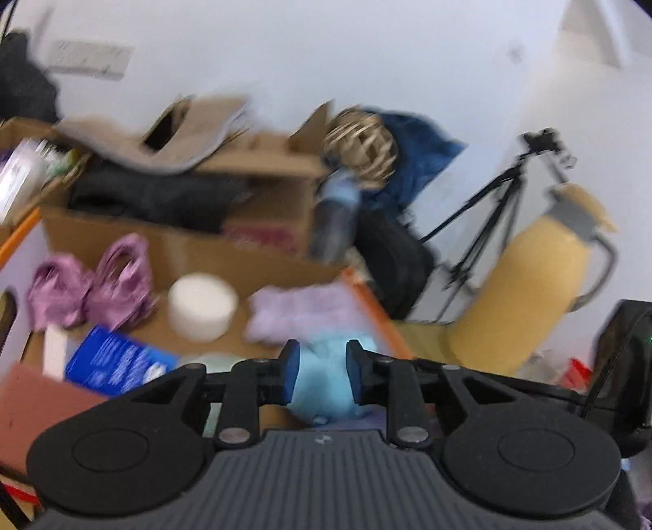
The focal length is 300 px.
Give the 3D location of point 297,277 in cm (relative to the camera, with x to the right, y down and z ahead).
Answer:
(-2.8, 0.6, 31.2)

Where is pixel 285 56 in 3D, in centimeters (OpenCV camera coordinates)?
(-10.0, -55.0, 62.9)

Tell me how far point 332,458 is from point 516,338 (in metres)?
0.390

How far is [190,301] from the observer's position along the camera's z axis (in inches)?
9.42

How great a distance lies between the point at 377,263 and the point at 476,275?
1.727m

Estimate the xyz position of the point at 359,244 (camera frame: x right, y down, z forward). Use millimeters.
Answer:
(59, -46, 506)

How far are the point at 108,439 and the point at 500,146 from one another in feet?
4.549

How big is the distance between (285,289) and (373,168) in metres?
0.519

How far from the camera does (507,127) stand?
998mm

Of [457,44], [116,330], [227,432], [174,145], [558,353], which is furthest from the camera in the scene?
[558,353]

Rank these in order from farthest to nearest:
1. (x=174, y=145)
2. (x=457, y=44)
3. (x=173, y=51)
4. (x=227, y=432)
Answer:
(x=457, y=44)
(x=173, y=51)
(x=174, y=145)
(x=227, y=432)

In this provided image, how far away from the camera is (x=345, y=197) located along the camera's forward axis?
50.8 centimetres

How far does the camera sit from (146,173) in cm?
28.6

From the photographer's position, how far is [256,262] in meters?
0.287

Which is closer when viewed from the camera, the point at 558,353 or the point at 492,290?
the point at 492,290

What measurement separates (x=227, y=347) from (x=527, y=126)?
56.13 inches

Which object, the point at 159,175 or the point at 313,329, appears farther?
the point at 159,175

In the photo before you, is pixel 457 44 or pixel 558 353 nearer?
pixel 457 44

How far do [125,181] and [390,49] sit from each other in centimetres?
80.4

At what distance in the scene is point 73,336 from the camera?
0.576 ft

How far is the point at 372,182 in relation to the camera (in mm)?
742

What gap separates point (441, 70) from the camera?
77.6 cm

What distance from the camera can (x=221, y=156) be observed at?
0.377 metres
